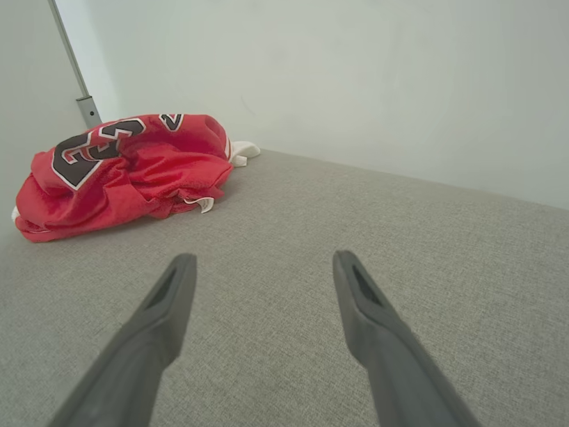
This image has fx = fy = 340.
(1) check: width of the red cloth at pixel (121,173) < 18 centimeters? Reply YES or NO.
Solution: YES.
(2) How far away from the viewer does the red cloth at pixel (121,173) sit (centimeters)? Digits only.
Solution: 34.3
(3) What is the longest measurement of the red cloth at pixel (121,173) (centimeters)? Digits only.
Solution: 23.2
